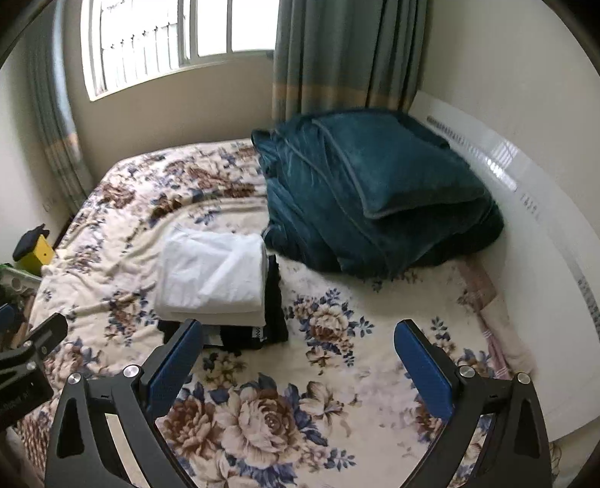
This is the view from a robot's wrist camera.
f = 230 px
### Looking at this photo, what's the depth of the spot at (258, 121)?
Approximately 1354 mm

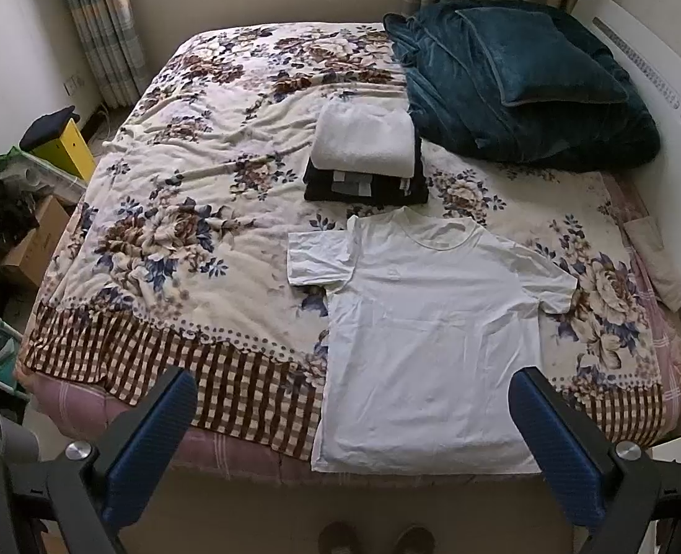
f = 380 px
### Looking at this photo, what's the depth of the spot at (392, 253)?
Approximately 839 mm

